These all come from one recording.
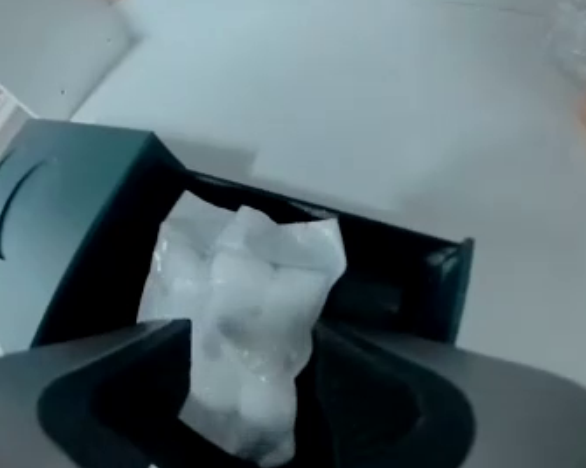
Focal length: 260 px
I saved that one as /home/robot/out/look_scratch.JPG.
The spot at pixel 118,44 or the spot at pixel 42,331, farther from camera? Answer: The spot at pixel 118,44
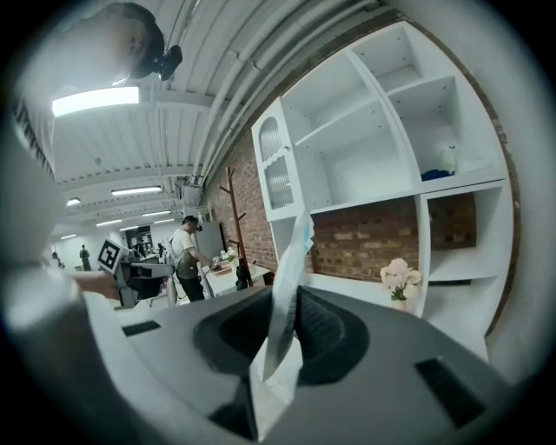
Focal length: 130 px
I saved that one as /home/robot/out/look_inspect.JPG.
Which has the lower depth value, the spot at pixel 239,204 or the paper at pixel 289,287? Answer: The paper at pixel 289,287
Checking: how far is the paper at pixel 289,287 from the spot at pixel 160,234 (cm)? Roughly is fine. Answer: About 558 cm
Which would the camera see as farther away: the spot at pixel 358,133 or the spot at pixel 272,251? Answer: The spot at pixel 272,251
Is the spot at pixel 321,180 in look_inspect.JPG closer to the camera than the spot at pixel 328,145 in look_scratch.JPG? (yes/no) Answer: No
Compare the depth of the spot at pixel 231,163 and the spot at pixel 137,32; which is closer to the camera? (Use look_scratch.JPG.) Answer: The spot at pixel 231,163
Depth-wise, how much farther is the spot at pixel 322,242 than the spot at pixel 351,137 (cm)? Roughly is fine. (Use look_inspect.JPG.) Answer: About 37 cm
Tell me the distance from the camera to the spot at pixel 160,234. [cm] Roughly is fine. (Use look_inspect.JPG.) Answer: About 366 cm
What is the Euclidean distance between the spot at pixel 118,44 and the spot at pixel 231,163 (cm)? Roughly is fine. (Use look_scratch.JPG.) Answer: About 38 cm
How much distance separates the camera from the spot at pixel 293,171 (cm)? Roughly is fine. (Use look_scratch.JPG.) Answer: About 19 cm
